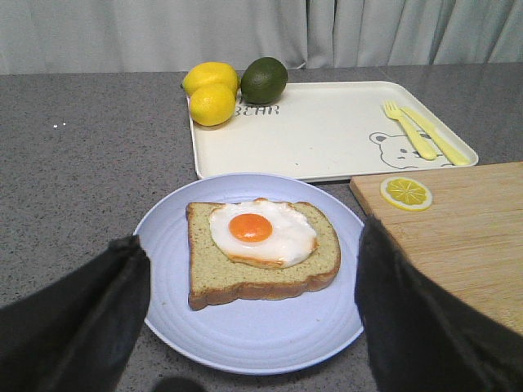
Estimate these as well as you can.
Provide the 3D position vector of the bread in the camera's frame, axes x right, y down, z forward, in mm.

(-35, 87, 337)

Report x, y, z in mm for the yellow lemon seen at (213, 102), relative to the camera, with axes x right, y down, z forward.

(-67, -103, 550)

